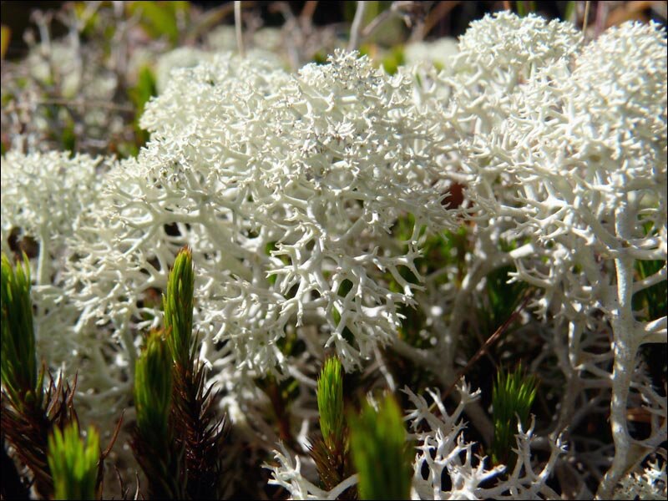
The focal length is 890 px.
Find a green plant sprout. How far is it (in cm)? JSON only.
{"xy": [180, 308], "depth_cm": 9.3}
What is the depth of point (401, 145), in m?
0.10
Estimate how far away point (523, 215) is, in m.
0.10
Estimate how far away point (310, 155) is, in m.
0.10
